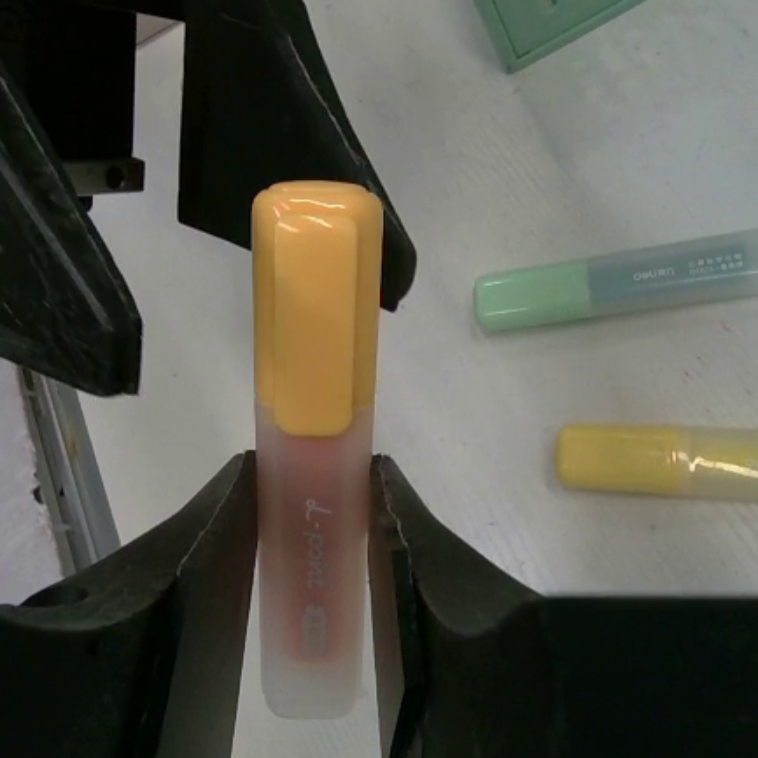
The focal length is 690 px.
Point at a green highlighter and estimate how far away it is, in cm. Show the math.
Location: (643, 284)
Edge pixels: (640, 249), (649, 311)
Size in pixels = √((649 - 640)² + (311 - 249)²) = 63 px
Real size ≈ 2.4 cm
Distance = focal length × real size / size in pixels = 690 × 2.4 / 63 = 26.3 cm
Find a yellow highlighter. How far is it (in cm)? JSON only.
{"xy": [730, 463], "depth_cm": 22.7}
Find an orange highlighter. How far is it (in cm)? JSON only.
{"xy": [310, 370], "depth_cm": 12.5}
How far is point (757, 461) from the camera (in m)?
0.223
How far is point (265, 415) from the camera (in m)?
0.131
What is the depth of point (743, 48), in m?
0.266
